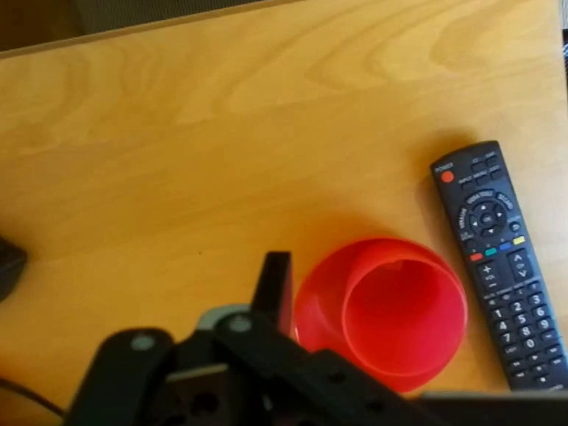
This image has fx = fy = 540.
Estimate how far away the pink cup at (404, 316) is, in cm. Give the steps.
Actual size ≈ 10.7 cm
Opposite edges: (312, 272), (461, 343)
Apparent size = √((461 − 312)² + (343 − 272)²) = 165 px
Depth = focal length × actual size ÷ apparent size = 540 × 10.7 ÷ 165 = 35.0 cm
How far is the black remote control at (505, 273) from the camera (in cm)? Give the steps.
Actual size ≈ 4.8 cm
Opposite edges: (473, 285), (537, 263)
Apparent size = √((537 − 473)² + (285 − 263)²) = 68 px
Depth = focal length × actual size ÷ apparent size = 540 × 4.8 ÷ 68 = 38.1 cm
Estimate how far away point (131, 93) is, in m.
0.38
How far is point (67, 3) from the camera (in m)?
1.12
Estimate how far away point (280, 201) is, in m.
0.40
